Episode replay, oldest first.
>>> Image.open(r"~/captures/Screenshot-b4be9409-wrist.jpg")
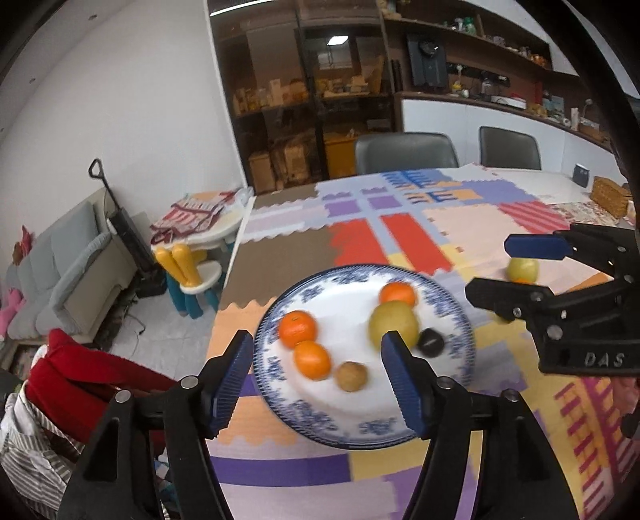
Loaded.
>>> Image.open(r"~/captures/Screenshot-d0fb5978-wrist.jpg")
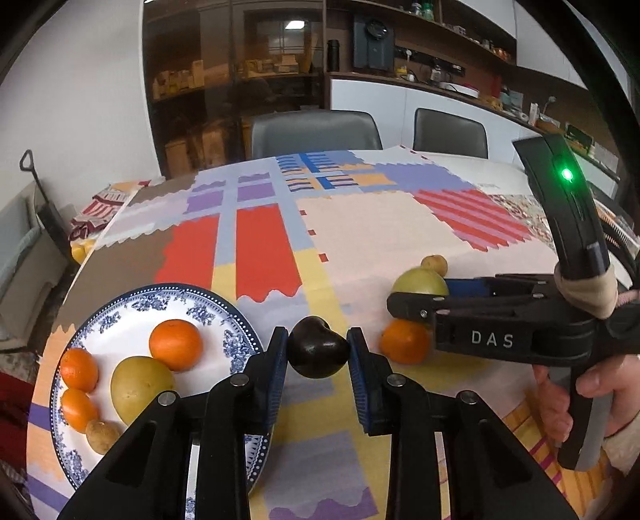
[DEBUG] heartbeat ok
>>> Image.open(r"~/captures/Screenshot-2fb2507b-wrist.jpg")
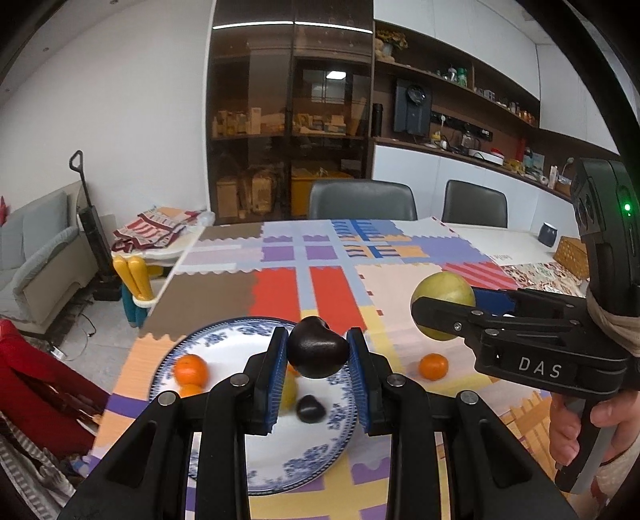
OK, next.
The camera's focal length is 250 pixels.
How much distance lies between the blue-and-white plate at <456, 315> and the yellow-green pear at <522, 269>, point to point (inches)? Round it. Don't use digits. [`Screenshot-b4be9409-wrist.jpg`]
five inches
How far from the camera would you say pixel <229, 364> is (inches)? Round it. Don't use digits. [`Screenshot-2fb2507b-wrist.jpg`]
ten inches
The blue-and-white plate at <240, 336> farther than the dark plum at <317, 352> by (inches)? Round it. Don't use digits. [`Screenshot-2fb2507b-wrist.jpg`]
seven inches
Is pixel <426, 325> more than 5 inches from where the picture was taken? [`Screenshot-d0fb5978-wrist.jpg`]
yes
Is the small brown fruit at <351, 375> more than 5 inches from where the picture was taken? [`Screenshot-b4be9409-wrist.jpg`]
yes
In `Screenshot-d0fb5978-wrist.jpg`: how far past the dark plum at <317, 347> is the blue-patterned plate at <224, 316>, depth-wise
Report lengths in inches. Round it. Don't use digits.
three inches
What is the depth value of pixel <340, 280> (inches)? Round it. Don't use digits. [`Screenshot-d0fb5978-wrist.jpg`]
nine inches
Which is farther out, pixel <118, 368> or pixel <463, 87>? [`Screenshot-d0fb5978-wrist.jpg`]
pixel <463, 87>
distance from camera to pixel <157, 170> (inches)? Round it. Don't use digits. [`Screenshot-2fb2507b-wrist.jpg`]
fifty inches
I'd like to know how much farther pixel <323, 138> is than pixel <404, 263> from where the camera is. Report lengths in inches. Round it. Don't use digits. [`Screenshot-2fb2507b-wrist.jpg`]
twenty-six inches
